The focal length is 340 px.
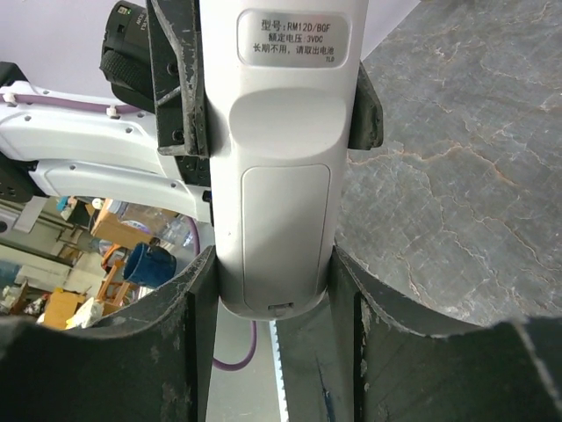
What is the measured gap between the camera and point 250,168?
0.331 ft

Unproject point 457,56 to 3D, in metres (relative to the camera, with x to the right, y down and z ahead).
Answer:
(0.210, -0.183, 0.402)

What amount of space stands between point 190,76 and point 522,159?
11.97 inches

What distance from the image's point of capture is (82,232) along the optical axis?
14.616ft

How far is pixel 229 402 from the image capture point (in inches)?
3.74

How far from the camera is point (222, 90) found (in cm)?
9.1

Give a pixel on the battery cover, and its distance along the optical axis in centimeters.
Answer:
(286, 232), 11.4 centimeters

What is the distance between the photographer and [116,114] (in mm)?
304

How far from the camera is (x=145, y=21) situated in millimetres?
224

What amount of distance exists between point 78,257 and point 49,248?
0.34 meters

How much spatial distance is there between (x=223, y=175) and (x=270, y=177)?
0.01m

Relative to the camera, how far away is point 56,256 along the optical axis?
4.22 m

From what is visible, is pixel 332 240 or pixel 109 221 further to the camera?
pixel 109 221

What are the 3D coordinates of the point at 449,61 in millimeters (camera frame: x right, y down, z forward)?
(203, -179, 407)

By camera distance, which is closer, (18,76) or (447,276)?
(447,276)

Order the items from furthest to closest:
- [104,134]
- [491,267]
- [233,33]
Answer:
[104,134], [491,267], [233,33]

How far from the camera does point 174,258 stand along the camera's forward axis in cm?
76.3

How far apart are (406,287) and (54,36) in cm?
64.3
